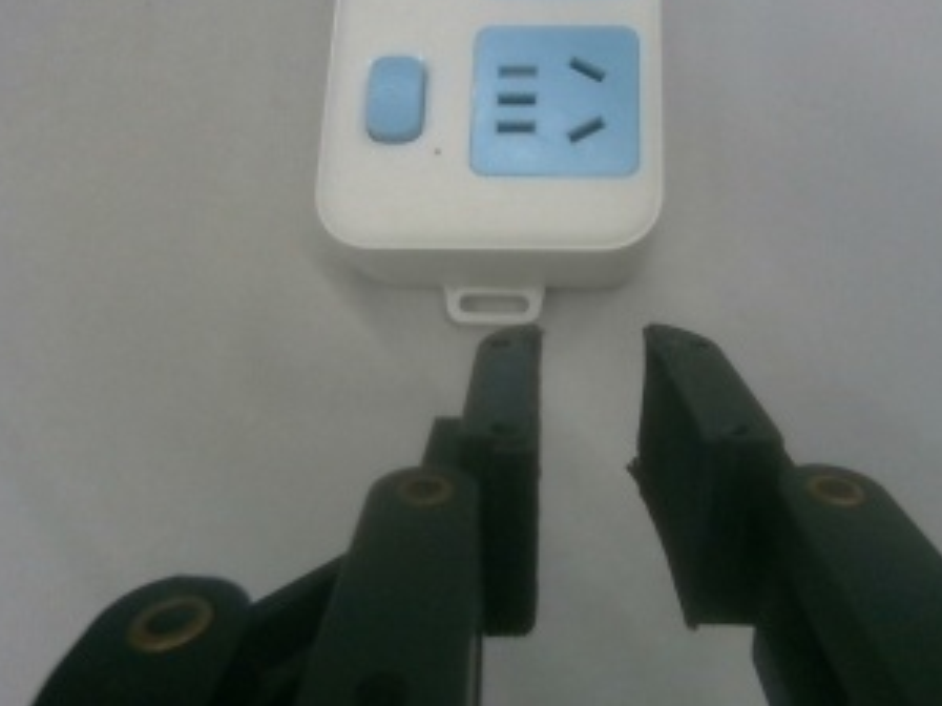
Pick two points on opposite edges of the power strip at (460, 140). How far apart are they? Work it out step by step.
Actual size ≈ 6.9 cm
Opposite edges: (322, 140), (660, 140)
Size in pixels = 660 − 322 = 338 px
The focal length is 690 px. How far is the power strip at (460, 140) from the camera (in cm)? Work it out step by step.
Depth = focal length × actual size ÷ size in pixels = 690 × 6.9 ÷ 338 = 14.1 cm
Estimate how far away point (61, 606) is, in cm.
15.0
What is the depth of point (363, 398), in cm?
15.7
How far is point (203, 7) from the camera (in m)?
0.18
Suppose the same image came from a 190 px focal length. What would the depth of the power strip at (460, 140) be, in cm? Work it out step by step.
Depth = focal length × actual size ÷ size in pixels = 190 × 6.9 ÷ 338 = 3.9 cm
